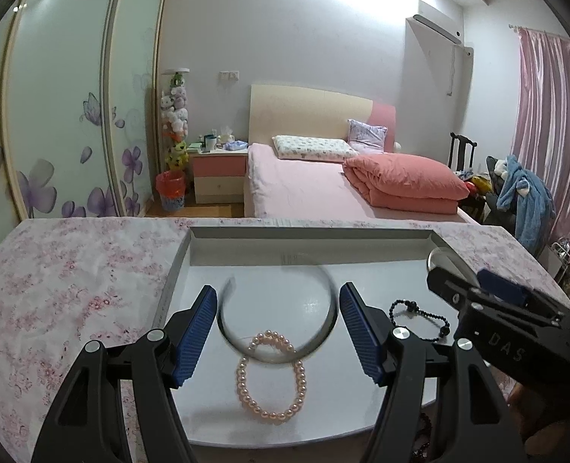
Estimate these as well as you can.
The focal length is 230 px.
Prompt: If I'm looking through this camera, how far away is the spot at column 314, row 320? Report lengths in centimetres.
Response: 19.4 centimetres

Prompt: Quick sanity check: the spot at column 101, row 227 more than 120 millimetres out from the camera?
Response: yes

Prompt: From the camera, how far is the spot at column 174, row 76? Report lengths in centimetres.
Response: 145.5 centimetres

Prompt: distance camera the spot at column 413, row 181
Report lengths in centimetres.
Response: 106.8 centimetres

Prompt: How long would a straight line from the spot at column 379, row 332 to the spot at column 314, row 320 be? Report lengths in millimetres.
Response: 124 millimetres

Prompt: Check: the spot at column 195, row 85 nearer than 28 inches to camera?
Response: no

